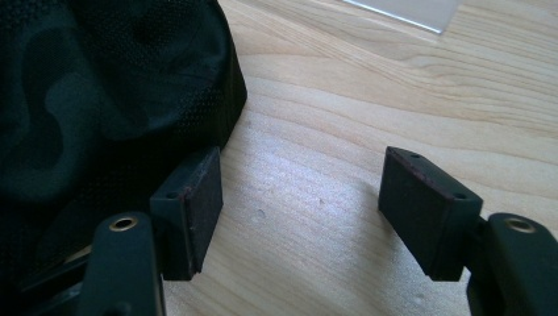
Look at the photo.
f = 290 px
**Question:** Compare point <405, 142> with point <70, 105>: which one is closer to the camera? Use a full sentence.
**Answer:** Of point <405, 142> and point <70, 105>, nearest the camera position is point <70, 105>.

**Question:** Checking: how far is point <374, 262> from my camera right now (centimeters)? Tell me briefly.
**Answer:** The picture puts point <374, 262> at a depth of 10.3 cm.

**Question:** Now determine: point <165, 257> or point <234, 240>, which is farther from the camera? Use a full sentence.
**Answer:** Given point <165, 257> and point <234, 240>, the farther one from the lens is point <234, 240>.

